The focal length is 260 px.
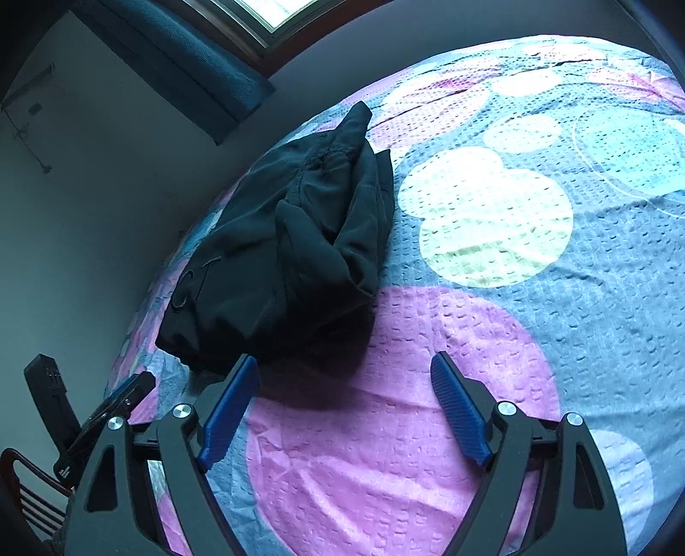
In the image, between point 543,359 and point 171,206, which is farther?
point 171,206

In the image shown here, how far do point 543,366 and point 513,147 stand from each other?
0.208 metres

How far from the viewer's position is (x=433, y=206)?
0.225m

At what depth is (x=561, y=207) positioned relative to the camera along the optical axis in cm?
14.0

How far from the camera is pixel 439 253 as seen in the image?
0.638ft

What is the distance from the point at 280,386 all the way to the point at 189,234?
0.798 meters

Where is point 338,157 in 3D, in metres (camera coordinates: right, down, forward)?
(-0.008, -0.122, 0.223)

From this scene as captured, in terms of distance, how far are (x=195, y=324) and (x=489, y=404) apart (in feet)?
0.816

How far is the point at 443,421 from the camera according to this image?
0.124 m

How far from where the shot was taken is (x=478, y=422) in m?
0.071

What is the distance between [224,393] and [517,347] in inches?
5.67

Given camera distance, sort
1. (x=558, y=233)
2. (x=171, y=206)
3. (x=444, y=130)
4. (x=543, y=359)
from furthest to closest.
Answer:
(x=171, y=206), (x=444, y=130), (x=558, y=233), (x=543, y=359)

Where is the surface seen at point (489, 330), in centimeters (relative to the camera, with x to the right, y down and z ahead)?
(8.4, 2.4, 13.8)

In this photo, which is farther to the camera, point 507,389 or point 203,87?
point 203,87

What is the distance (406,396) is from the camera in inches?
5.75

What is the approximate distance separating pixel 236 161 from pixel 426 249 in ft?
3.197

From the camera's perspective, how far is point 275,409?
196 mm

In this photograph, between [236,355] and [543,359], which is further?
[236,355]

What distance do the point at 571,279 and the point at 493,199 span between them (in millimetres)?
97

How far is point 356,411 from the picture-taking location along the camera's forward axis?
159mm

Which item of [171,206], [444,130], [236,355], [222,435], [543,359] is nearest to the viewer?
[222,435]

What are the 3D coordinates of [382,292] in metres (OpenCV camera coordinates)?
(0.028, 0.002, 0.207)

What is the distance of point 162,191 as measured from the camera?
106.7cm
